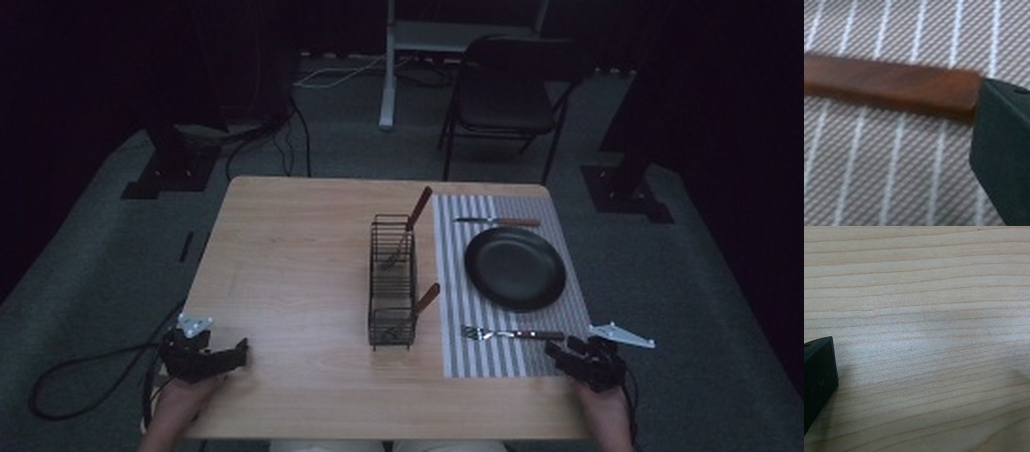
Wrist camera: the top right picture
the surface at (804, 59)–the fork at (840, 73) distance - 14 mm
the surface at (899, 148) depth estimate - 132 mm
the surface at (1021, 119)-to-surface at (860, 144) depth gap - 48 mm
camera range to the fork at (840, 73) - 134 mm
